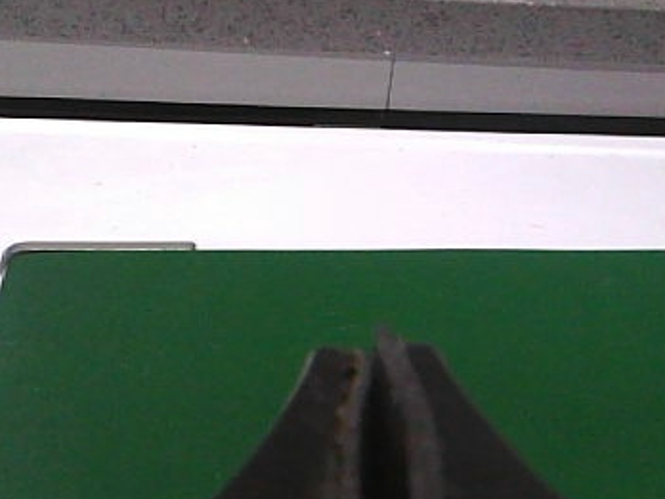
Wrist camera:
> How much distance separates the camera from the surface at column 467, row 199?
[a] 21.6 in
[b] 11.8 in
a
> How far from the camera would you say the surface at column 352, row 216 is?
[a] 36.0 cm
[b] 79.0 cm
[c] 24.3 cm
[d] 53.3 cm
d
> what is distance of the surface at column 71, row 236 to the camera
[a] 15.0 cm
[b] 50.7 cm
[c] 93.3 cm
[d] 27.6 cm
b
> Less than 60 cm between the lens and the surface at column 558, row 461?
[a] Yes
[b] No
a
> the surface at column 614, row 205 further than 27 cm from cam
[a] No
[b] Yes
b
